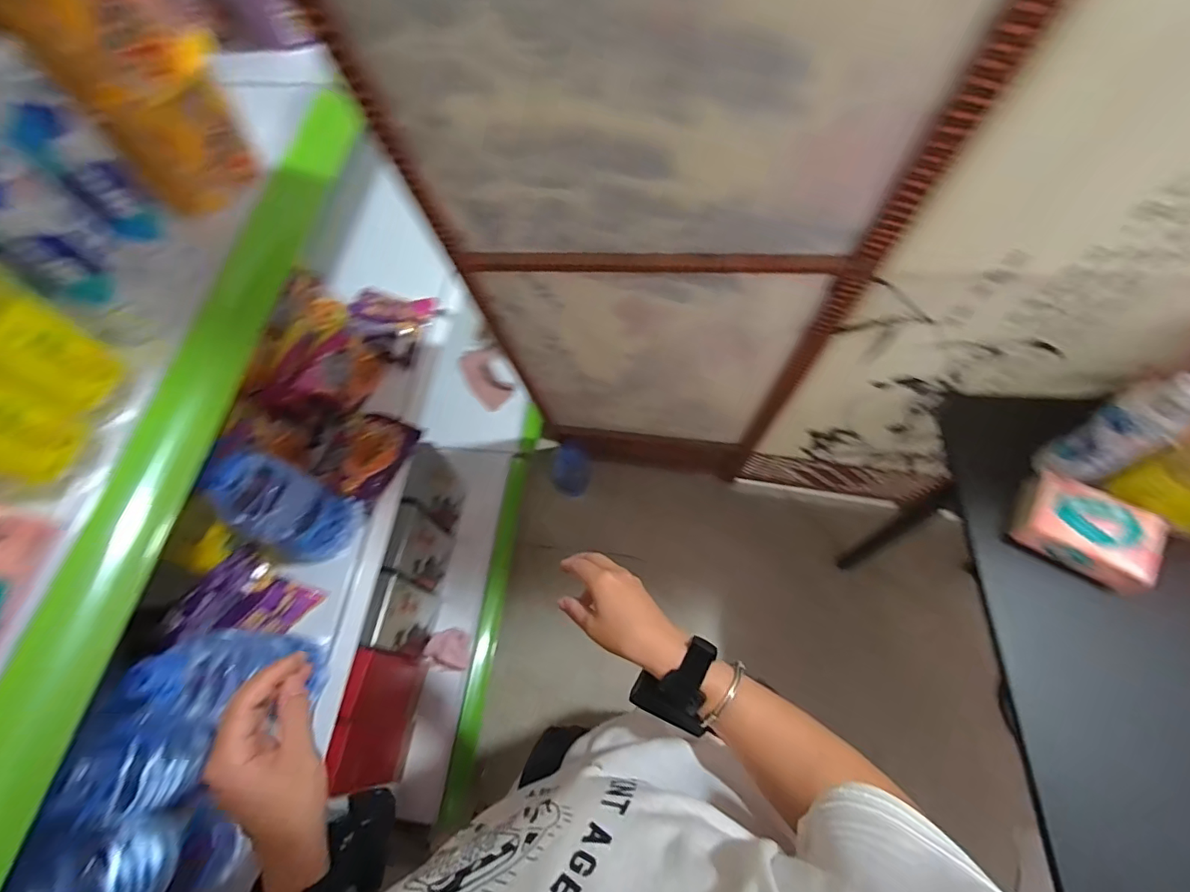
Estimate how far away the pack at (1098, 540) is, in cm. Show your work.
Edges: (1017, 501), (1161, 565)
Actual size ≈ 20.8 cm
Apparent size = √((1161 - 1017)² + (565 - 501)²) = 158 px
Focal length ≈ 520 px
Distance = focal length × actual size / apparent size = 520 × 20.8 / 158 = 68.5 cm
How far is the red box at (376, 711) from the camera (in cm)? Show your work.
Edges: (385, 651), (348, 794)
Actual size ≈ 29.6 cm
Apparent size = √((385 - 348)² + (794 - 651)²) = 148 px
Distance = focal length × actual size / apparent size = 520 × 29.6 / 148 = 104.0 cm
